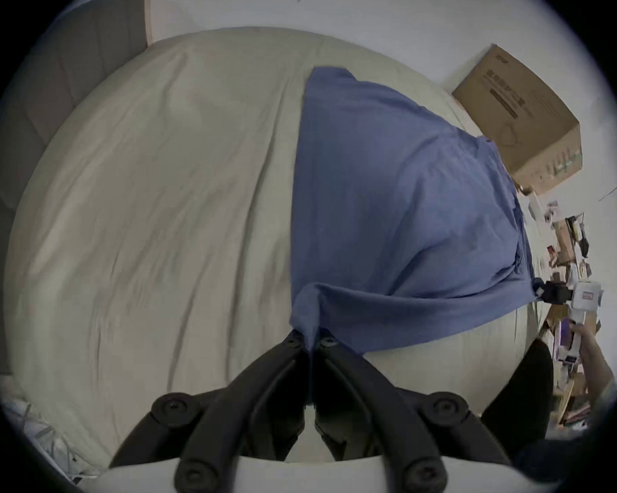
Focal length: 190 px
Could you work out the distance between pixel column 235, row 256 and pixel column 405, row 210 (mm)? about 164 millimetres
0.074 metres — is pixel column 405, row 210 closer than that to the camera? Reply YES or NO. NO
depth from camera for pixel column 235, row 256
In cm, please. about 13.0 centimetres
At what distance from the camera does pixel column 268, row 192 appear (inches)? about 6.0 inches
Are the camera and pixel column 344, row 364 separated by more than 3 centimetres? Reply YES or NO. YES
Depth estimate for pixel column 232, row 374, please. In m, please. about 0.105 metres
